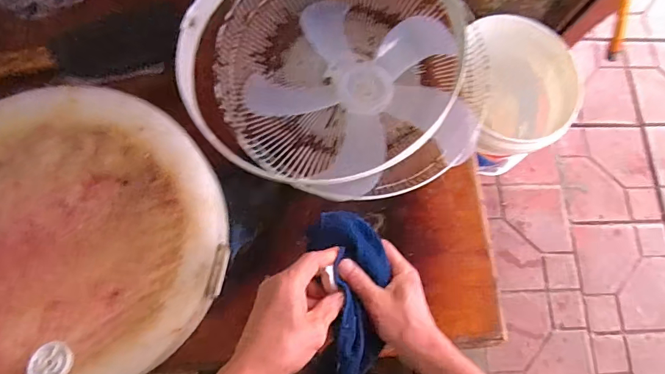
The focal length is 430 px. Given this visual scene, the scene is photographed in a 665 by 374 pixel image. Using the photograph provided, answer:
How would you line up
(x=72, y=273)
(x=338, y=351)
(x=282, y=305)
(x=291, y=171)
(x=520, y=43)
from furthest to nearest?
(x=520, y=43)
(x=291, y=171)
(x=72, y=273)
(x=338, y=351)
(x=282, y=305)

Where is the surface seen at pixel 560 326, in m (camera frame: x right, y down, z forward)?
(0.594, 0.364, 1.143)

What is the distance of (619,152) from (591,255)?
0.337m

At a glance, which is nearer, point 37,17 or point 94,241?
point 94,241

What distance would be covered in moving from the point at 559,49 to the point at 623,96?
49.4 centimetres

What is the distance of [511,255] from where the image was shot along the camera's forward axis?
1176 mm

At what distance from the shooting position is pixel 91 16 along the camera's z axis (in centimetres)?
73.7

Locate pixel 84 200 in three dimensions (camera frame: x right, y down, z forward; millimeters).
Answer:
(-337, 18, 589)

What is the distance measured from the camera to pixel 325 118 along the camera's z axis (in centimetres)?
71.0

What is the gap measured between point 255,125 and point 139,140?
176 millimetres

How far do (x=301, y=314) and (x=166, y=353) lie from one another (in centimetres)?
23.8

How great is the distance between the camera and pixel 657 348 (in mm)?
1135

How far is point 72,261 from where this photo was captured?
0.574 m

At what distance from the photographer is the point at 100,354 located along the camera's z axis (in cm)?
54.1

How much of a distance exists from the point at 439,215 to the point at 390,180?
97 millimetres

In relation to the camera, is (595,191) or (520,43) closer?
(520,43)

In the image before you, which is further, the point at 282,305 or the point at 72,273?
the point at 72,273

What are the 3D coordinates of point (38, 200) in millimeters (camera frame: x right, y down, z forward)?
(-396, 18, 585)

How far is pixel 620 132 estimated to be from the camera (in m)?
1.272

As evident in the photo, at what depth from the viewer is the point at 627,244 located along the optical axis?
3.936 feet

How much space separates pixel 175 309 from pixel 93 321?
0.338 ft

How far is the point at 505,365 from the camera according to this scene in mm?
1110

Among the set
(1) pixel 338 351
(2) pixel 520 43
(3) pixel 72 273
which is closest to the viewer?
(1) pixel 338 351
